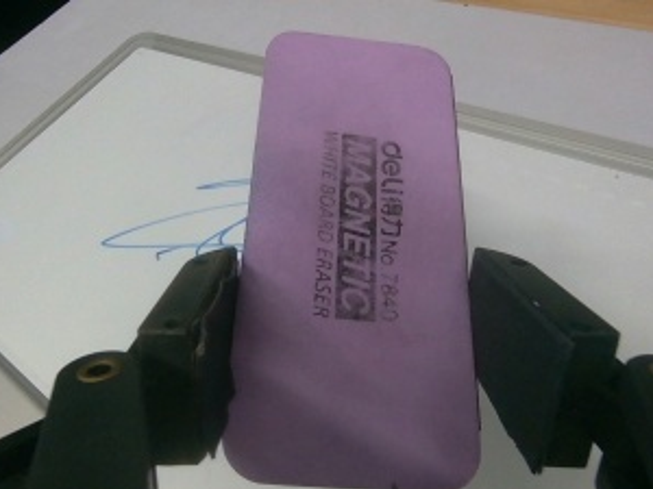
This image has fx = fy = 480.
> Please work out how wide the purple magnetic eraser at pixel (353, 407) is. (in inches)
About 1.7 inches
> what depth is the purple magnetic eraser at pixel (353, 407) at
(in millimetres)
About 86 millimetres
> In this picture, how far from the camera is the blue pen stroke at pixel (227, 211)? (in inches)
About 10.4 inches
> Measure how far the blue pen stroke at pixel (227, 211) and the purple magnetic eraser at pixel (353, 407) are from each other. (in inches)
About 7.6 inches
